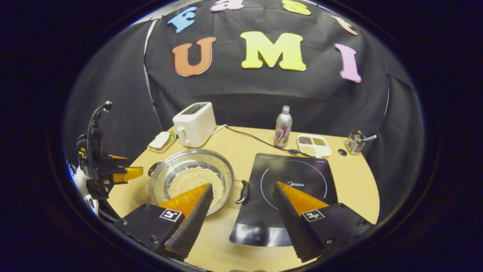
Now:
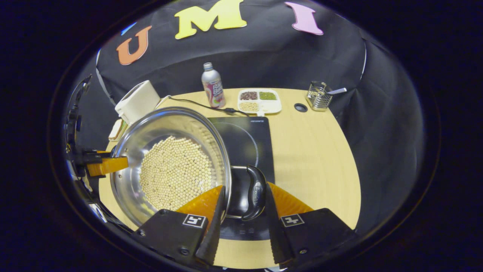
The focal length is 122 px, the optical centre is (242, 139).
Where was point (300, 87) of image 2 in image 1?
[339, 133]
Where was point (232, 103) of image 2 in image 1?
[292, 145]
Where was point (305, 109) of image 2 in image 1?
[345, 154]
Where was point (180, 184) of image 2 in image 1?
hidden
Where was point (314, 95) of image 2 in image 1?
[351, 142]
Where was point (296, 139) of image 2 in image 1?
[342, 176]
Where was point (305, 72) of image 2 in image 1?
[342, 120]
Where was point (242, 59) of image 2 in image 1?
[298, 105]
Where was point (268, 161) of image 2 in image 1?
[333, 190]
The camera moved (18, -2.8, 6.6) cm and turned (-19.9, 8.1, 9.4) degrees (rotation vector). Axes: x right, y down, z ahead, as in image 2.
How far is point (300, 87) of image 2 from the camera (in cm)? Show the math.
In image 1: (339, 133)
Lens distortion: too large to triangulate
Depth by eye ~ 58.2 cm
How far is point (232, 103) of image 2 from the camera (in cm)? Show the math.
In image 1: (292, 145)
Lens distortion: too large to triangulate
Depth by eye ~ 45.4 cm
